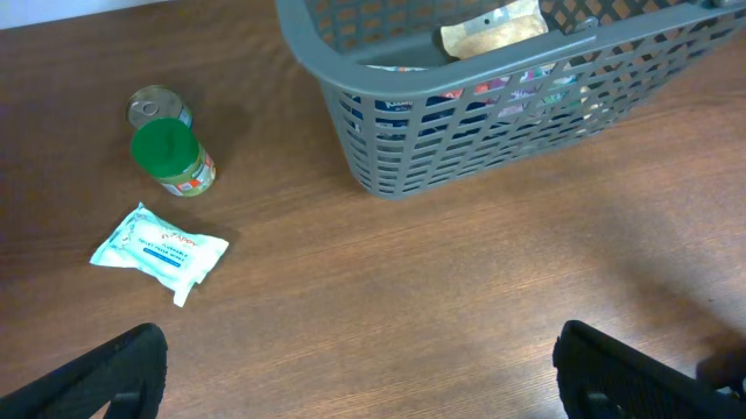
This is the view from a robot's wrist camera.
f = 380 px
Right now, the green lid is 41 centimeters from the gripper tips.
